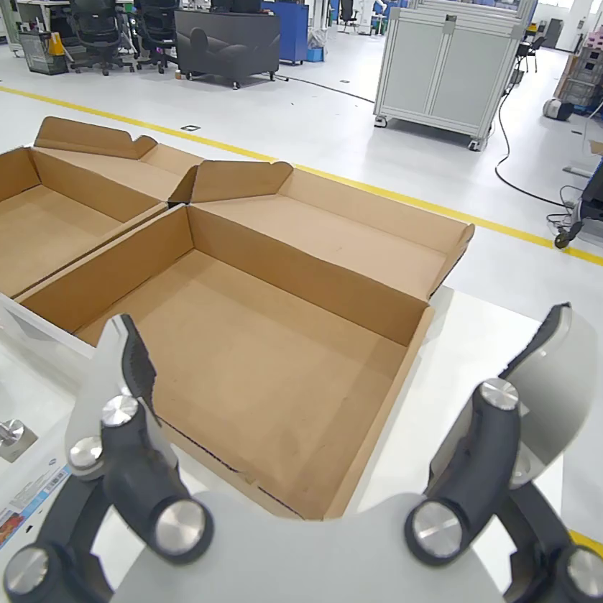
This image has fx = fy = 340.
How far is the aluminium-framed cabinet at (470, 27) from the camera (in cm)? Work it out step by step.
Real size ≈ 79.0 cm
Endpoints: (399, 7), (520, 41)
Size in the image = √((520 - 399)² + (41 - 7)²) = 126 px
Distance = focal length · real size / size in the image = 340 · 79.0 / 126 = 213.2 cm
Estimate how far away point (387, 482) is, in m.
0.28
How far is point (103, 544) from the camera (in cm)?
22.9
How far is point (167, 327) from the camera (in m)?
0.37
